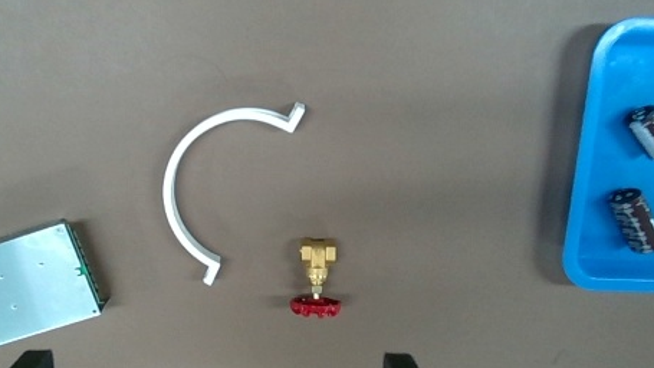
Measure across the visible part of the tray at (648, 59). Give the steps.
True span ≈ 26.4 cm
Edges: (636, 19), (636, 291)
Span in the image = 291 - 19 = 272 px
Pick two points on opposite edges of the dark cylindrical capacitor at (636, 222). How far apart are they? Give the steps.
True span ≈ 6.7 cm
Edges: (621, 189), (650, 252)
Span in the image = √((650 - 621)² + (252 - 189)²) = 69 px
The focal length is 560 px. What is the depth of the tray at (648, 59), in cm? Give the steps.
Depth = focal length · true span / span in the image = 560 · 26.4 / 272 = 54.4 cm
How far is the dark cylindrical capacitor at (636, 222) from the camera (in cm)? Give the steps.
Depth = focal length · true span / span in the image = 560 · 6.7 / 69 = 54.4 cm
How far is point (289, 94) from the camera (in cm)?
54.1
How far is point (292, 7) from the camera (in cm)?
52.6
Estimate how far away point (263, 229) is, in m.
0.57
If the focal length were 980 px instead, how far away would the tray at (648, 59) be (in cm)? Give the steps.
Depth = focal length · true span / span in the image = 980 · 26.4 / 272 = 95.1 cm
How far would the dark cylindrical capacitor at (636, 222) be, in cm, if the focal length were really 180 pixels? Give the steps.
Depth = focal length · true span / span in the image = 180 · 6.7 / 69 = 17.5 cm
